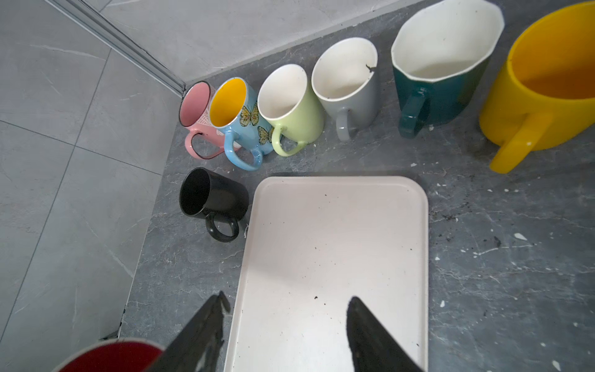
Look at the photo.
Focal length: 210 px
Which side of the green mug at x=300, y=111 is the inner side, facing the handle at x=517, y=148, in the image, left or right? Right.
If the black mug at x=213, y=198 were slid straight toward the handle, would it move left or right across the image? Right.
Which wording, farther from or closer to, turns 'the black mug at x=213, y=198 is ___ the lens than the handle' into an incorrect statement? Closer to.
